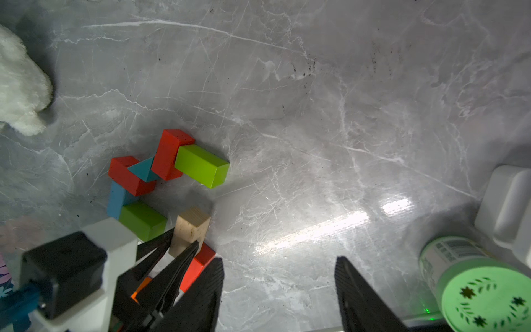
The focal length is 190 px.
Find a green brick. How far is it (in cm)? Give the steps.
Pixel: (205, 167)
Opposite edges: (194, 178), (208, 152)
Size in the image = √((208 - 194)² + (178 - 152)²) = 30 px
Actual size ≈ 3.7 cm
Distance = focal length × actual size / size in the image = 190 × 3.7 / 30 = 23.4 cm
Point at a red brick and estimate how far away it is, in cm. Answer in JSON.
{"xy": [120, 174], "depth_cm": 27.9}
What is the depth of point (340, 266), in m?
0.093
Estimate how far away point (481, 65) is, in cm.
16.8
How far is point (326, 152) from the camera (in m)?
0.216
